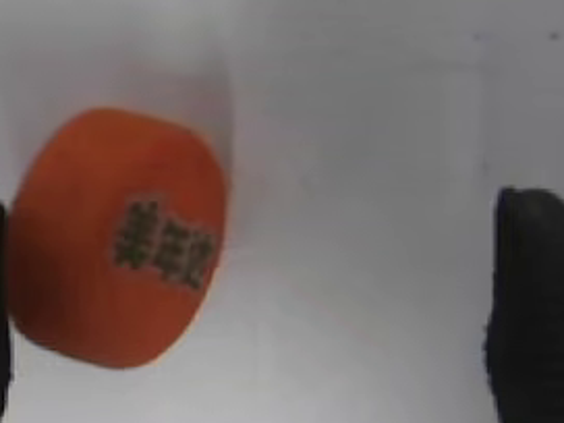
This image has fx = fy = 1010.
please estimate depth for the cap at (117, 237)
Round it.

11 centimeters.

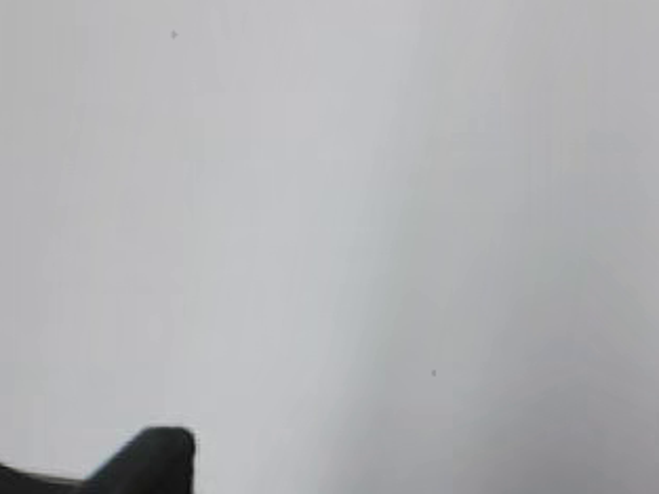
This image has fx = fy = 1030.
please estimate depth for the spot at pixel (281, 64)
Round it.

36 centimeters.

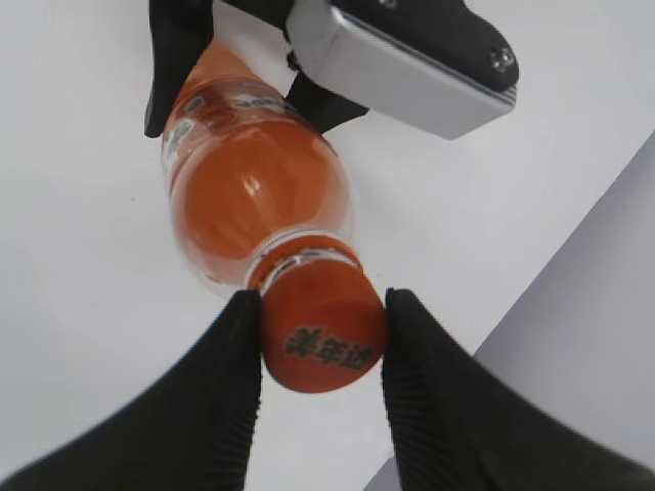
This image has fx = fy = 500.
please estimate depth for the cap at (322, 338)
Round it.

11 centimeters.

